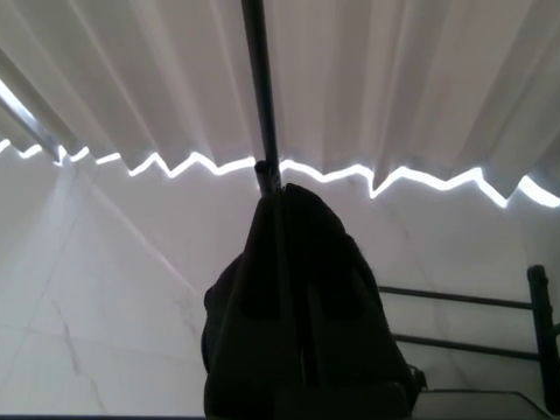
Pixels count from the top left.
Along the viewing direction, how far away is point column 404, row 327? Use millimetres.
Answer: 1144 mm
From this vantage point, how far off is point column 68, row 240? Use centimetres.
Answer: 135.9 cm
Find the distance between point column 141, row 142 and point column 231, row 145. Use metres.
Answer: 0.356 m
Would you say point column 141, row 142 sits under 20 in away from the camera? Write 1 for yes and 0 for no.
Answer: 0
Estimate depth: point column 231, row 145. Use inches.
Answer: 53.2 in
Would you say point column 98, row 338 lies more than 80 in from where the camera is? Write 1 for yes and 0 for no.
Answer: 0
